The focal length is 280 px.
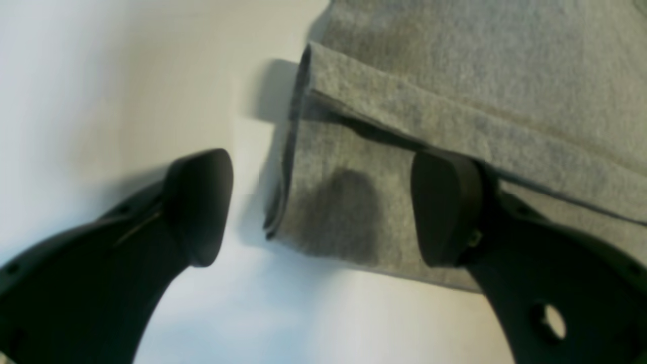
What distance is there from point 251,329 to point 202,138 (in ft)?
0.248

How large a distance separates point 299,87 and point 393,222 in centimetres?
6.9

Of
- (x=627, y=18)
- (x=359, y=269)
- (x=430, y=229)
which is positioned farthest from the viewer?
(x=627, y=18)

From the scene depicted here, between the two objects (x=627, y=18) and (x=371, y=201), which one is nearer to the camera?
(x=371, y=201)

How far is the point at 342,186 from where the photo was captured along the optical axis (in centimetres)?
10.5

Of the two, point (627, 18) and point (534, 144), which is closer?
point (534, 144)

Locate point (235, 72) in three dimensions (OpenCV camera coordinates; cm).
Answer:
(-3.9, -4.7, 11.4)

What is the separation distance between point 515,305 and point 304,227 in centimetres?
7.1

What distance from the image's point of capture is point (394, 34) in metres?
0.118

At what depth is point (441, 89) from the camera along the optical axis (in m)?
0.122

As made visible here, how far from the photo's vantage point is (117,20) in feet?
0.347

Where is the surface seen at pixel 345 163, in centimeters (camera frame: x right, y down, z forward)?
(0.6, -0.8, 10.5)

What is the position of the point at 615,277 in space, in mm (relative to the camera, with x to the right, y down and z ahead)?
(50, 16, 46)

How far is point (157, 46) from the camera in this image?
0.355 feet

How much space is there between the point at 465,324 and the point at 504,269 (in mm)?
79

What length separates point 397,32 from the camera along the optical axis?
0.391ft

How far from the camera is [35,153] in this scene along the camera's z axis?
94 mm

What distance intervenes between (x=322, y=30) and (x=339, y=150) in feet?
0.202

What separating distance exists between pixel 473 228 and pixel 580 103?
161mm

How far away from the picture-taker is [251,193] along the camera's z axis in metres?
0.110

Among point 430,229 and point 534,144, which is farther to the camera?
point 534,144

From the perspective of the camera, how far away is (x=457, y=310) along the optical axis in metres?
0.128

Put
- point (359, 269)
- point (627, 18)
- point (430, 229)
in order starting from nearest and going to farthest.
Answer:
point (430, 229) → point (359, 269) → point (627, 18)
